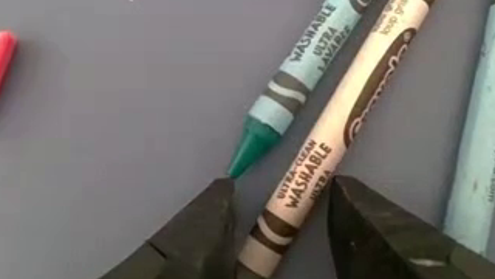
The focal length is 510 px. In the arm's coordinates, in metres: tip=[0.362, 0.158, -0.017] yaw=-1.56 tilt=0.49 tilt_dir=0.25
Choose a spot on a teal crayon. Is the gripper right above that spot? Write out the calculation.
Teal crayon: at (344, 3)
Where the gripper would land: (291, 201)
Error right in the picture ≈ 0.011 m
Error up in the picture ≈ 0.040 m
Picture right, in the arm's axes = (cos(yaw), sin(yaw)) = (cos(-1.56), sin(-1.56)) = (0.011, -1.000)
Picture up, in the arm's axes = (-sin(yaw), cos(yaw)) = (1.000, 0.011)
Move = error right × picture right + error up × picture up = 0.011 × (0.011, -1.000) + 0.040 × (1.000, 0.011) = (0.040, -0.011) m
New position = tip + move = (0.362, 0.158) + (0.040, -0.011) = (0.402, 0.147) m
Length of the move = √(0.040² + (-0.011)²) = 0.041 m
Lined up (within 0.02 m)? 0.041 ≥ 0.02, so no
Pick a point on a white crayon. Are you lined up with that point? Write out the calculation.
White crayon: at (350, 106)
Where the gripper would land: (291, 201)
Error right in the picture ≈ 0.012 m
Error up in the picture ≈ 0.019 m
Picture right, in the arm's axes = (cos(yaw), sin(yaw)) = (cos(-1.56), sin(-1.56)) = (0.011, -1.000)
Picture up, in the arm's axes = (-sin(yaw), cos(yaw)) = (1.000, 0.011)
Move = error right × picture right + error up × picture up = 0.012 × (0.011, -1.000) + 0.019 × (1.000, 0.011) = (0.019, -0.012) m
New position = tip + move = (0.362, 0.158) + (0.019, -0.012) = (0.381, 0.146) m
Length of the move = √(0.019² + (-0.012)²) = 0.022 m
Lined up (within 0.02 m)? 0.022 ≥ 0.02, so no
